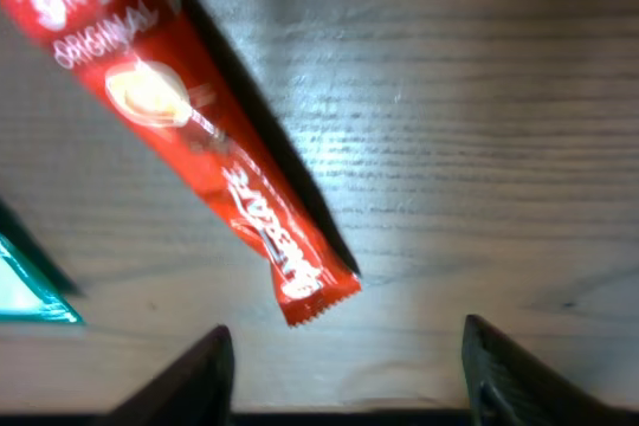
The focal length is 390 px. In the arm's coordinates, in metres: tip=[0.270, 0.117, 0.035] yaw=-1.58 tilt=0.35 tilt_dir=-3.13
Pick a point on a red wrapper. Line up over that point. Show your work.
Red wrapper: pixel (124, 42)
Where the gripper would land: (337, 213)
Error right in the picture ≈ -0.042 m
Error up in the picture ≈ 0.064 m
Picture right, in the arm's axes = (cos(yaw), sin(yaw)) = (cos(-1.58), sin(-1.58)) = (-0.009, -1.000)
Picture up, in the arm's axes = (-sin(yaw), cos(yaw)) = (1.000, -0.009)
Move = error right × picture right + error up × picture up = -0.042 × (-0.009, -1.000) + 0.064 × (1.000, -0.009) = (0.064, 0.041) m
Target = tip + move = (0.270, 0.117) + (0.064, 0.041) = (0.334, 0.158) m
Distance to move = √(0.064² + 0.041²) = 0.076 m
Lined up before moving (within 0.02 m)? 0.076 ≥ 0.02, so no
